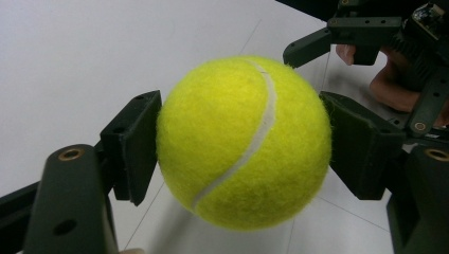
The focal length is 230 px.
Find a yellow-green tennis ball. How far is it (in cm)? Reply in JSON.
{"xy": [244, 125], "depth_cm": 7.1}
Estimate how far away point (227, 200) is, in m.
0.075
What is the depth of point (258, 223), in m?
0.079
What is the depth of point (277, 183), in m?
0.073
